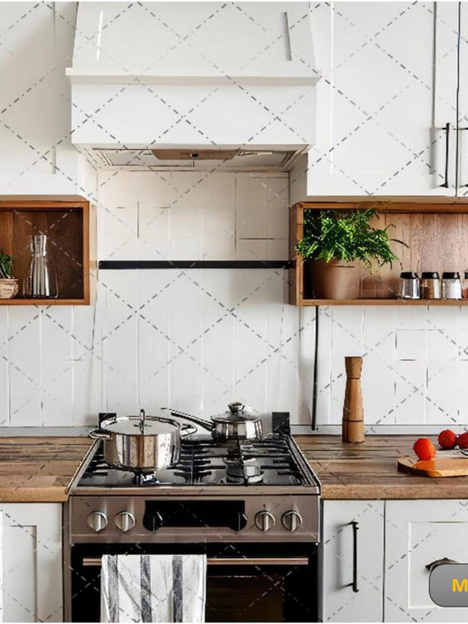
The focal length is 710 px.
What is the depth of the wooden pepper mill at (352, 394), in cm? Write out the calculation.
Edges: (353, 356), (353, 443)
Physical size: about 30.2 cm
Size in pixels = 443 - 356 = 87 px
Distance = focal length * physical size / size in pixels = 710 * 30.2 / 87 = 246.5 cm
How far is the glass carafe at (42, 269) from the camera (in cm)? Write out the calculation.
Edges: (41, 232), (41, 298)
Physical size: about 22.9 cm
Size in pixels = 298 - 232 = 66 px
Distance = focal length * physical size / size in pixels = 710 * 22.9 / 66 = 246.3 cm
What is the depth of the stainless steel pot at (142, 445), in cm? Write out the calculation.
Edges: (89, 432), (180, 458)
Physical size: about 27.1 cm
Size in pixels = sqrt((180 - 89)^2 + (458 - 432)^2) = 95 px
Distance = focal length * physical size / size in pixels = 710 * 27.1 / 95 = 202.5 cm
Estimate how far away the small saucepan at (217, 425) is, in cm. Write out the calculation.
Edges: (171, 416), (259, 416)
Physical size: about 29.1 cm
Size in pixels = 259 - 171 = 88 px
Distance = focal length * physical size / size in pixels = 710 * 29.1 / 88 = 234.8 cm
